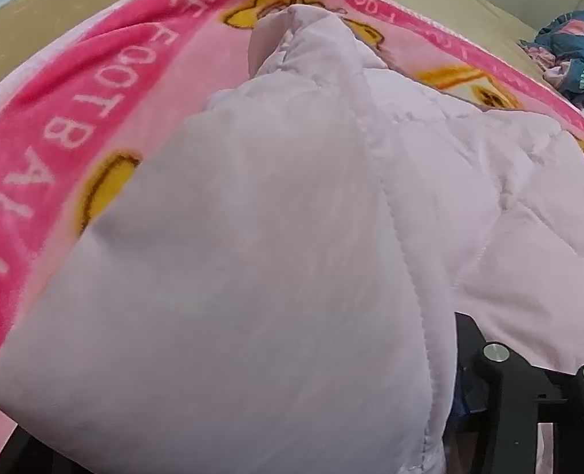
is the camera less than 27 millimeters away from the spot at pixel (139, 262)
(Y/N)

N

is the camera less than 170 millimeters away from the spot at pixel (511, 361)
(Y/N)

Y

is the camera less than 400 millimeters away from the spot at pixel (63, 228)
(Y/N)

Y

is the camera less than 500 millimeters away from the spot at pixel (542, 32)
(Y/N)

N

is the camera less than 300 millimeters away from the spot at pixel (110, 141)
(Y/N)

Y

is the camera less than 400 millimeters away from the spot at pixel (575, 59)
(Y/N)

N

